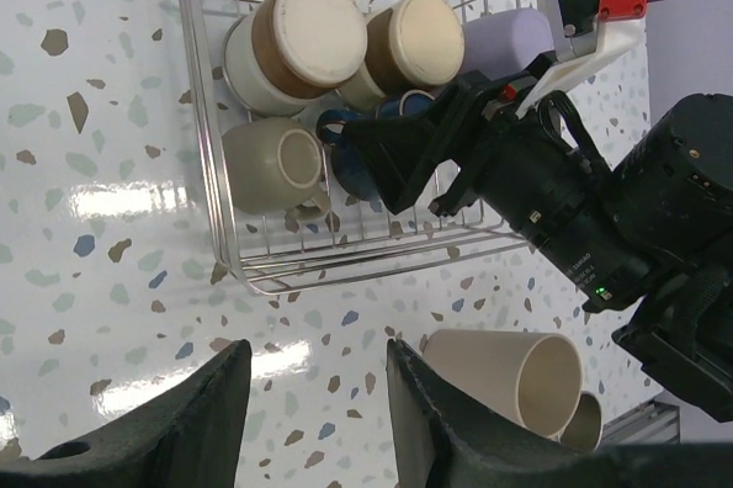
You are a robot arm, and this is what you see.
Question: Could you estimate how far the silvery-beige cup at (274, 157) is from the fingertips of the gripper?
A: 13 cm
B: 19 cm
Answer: B

